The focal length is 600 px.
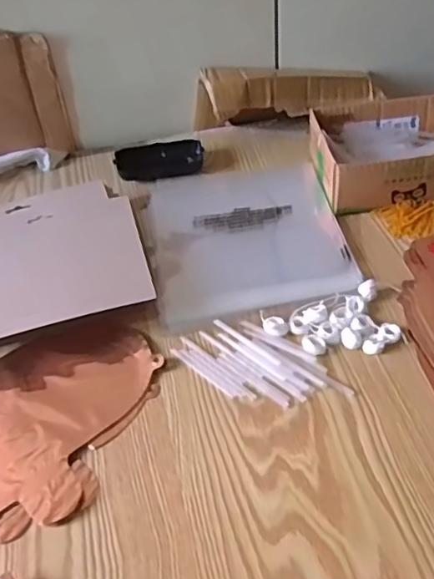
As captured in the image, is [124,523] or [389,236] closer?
[124,523]

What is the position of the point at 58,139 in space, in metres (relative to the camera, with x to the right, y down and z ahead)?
(-0.213, -0.202, 0.801)

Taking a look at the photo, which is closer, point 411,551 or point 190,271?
point 411,551

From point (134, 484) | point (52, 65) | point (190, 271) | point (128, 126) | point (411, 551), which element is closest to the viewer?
point (411, 551)

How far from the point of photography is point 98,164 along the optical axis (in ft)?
2.578

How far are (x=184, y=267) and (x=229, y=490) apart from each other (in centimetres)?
24.6

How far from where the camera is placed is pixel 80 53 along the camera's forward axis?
73.6cm

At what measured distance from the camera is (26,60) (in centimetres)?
71.7

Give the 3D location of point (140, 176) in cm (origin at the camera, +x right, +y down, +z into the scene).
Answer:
(-9.6, -14.3, 74.9)

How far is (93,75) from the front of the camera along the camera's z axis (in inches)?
29.79

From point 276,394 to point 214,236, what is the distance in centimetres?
20.9

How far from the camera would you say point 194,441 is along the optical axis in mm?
515

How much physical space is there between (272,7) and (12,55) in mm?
331

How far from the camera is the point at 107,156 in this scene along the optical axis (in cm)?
79.7

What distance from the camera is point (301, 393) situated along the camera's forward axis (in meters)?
0.535

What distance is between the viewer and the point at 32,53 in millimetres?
711

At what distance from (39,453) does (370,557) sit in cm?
27.4

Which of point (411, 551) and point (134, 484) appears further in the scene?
point (134, 484)

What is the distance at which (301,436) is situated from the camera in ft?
1.670

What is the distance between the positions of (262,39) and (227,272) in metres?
0.349

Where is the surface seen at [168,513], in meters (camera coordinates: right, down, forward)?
(-0.037, 0.172, 0.478)

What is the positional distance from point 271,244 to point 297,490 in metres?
0.271

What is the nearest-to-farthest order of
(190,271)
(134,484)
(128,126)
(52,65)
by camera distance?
1. (134,484)
2. (190,271)
3. (52,65)
4. (128,126)
